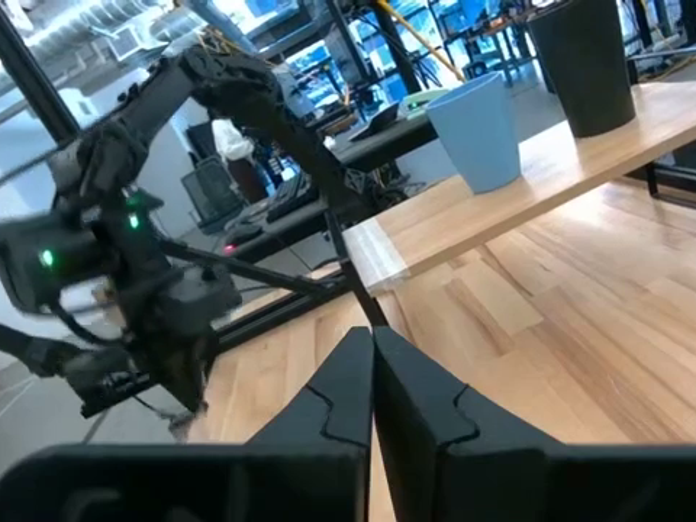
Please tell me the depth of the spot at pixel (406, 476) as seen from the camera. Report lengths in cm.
7.6
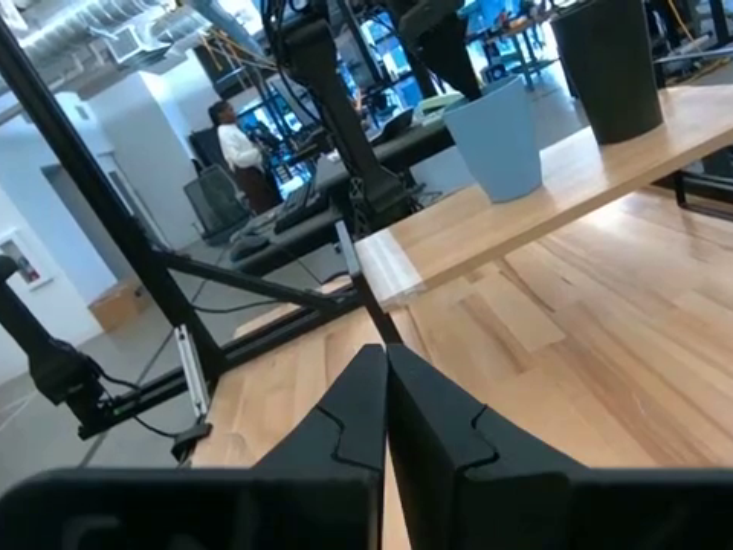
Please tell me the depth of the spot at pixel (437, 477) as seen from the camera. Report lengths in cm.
6.8
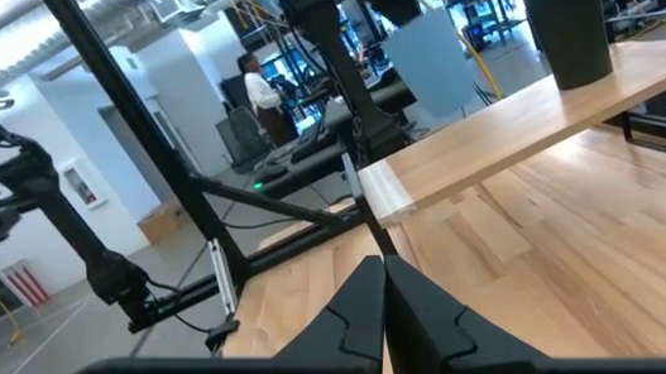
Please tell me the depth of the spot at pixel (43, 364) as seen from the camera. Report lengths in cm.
315.8
